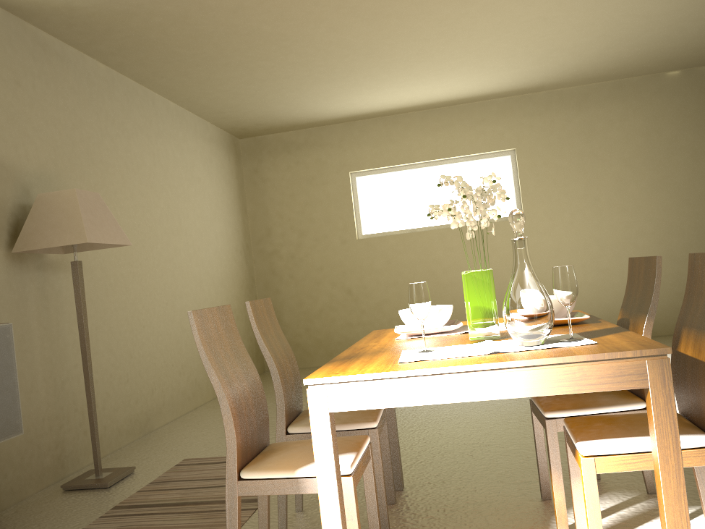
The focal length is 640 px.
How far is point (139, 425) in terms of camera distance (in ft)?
16.6

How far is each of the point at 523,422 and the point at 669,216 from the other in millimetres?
4327

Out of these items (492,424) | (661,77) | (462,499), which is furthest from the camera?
(661,77)

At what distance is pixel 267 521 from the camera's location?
2442 mm

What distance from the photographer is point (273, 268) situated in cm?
815

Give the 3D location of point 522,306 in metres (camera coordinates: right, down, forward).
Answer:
(0.51, 0.13, 1.94)

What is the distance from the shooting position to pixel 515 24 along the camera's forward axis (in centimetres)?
532

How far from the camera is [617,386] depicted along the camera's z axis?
171 cm

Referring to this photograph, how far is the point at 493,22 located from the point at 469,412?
3.10 meters

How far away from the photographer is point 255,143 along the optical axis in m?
8.20

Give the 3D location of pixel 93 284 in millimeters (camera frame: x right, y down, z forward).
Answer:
(-1882, 142, 4668)

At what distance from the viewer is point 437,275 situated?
7.78 m

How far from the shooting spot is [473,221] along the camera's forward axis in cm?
231

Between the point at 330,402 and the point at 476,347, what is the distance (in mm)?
537

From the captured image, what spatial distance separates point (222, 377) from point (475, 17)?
157 inches

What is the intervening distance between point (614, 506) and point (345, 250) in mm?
5580

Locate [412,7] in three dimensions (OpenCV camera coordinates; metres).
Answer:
(0.44, -1.89, 4.74)

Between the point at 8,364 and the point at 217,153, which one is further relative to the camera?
the point at 217,153

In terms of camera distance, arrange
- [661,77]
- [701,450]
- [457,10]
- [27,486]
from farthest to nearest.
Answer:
[661,77] → [457,10] → [27,486] → [701,450]

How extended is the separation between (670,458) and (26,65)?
4.30 metres

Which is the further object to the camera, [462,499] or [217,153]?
[217,153]

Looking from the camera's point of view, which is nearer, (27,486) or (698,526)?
(698,526)

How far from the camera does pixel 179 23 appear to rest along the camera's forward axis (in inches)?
179
